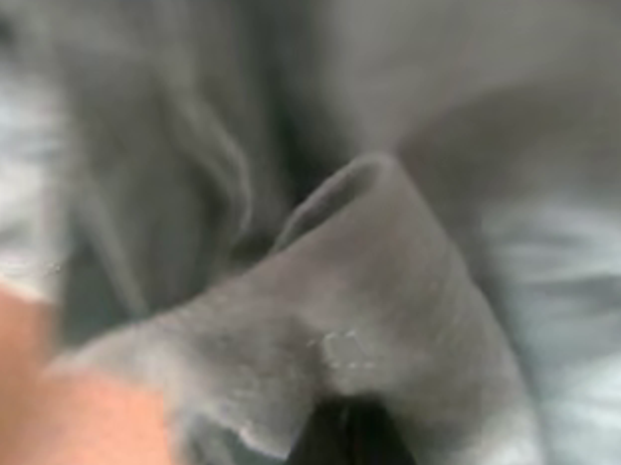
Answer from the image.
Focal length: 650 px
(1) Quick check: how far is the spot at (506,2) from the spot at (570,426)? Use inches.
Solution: Around 2.8 in, point to point.
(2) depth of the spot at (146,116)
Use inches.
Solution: About 5.3 in from the camera.
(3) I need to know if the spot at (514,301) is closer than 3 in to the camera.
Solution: No.
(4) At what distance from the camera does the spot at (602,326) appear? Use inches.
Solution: I'd estimate 4.0 in.
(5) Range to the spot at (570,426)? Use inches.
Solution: Depth: 4.3 in.
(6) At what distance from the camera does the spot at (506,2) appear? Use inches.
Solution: 3.8 in or so.
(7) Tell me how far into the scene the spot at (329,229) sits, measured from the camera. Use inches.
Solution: It's roughly 4.3 in from the lens.
